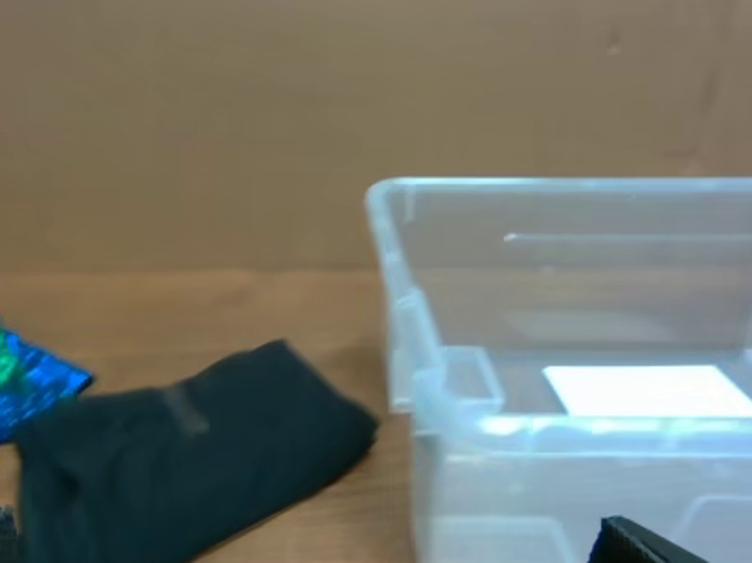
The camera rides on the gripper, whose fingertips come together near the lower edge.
In the gripper's forward direction, the gap from the tips to the garment @ 157,466 measures 18.3 centimeters.
The side of the gripper that the garment @ 157,466 is on is the left.
